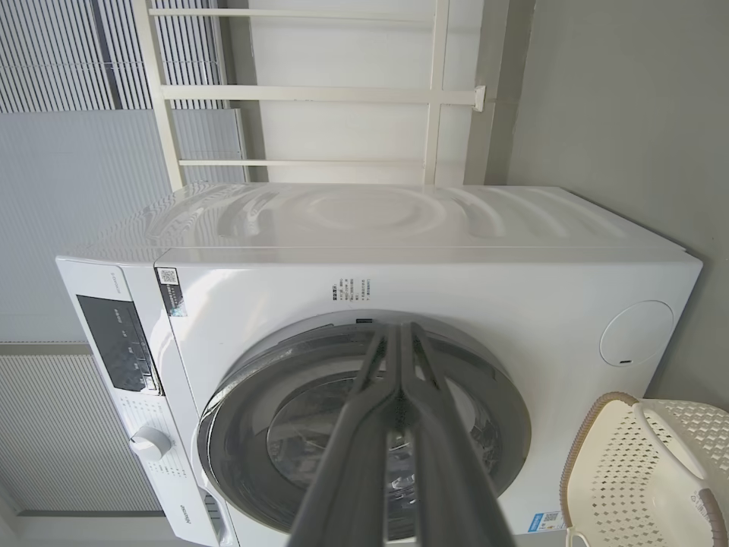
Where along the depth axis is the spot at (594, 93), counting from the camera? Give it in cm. 67.9
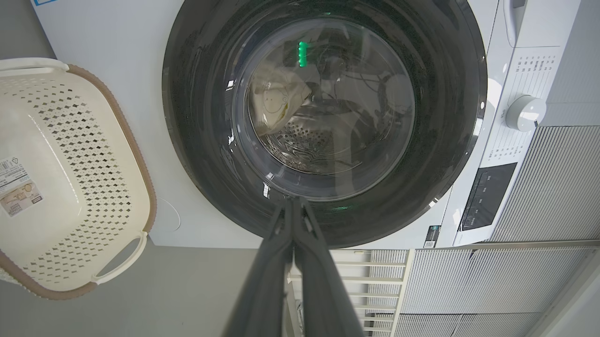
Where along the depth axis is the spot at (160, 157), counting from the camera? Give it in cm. 41.4
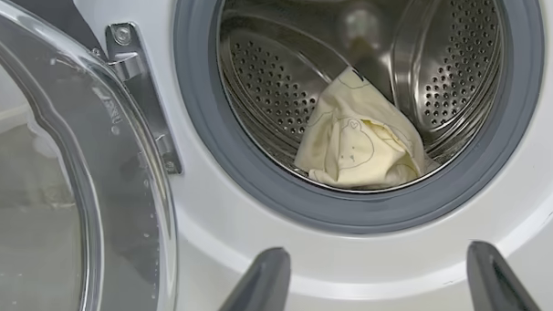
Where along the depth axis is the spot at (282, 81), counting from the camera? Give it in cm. 71.4
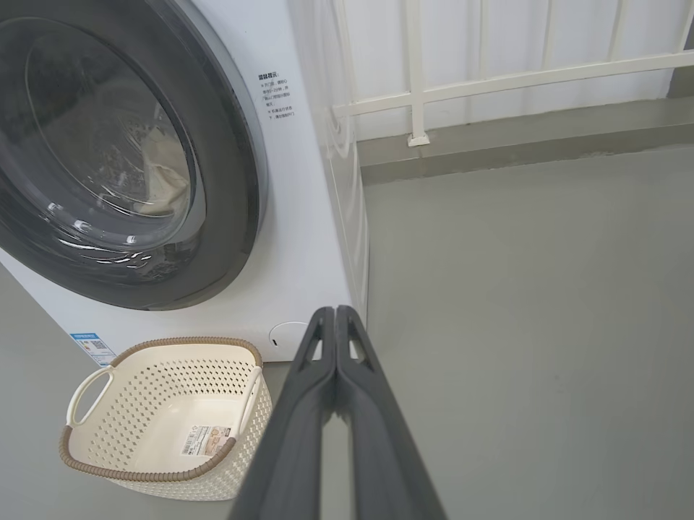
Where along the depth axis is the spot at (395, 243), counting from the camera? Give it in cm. 91.1
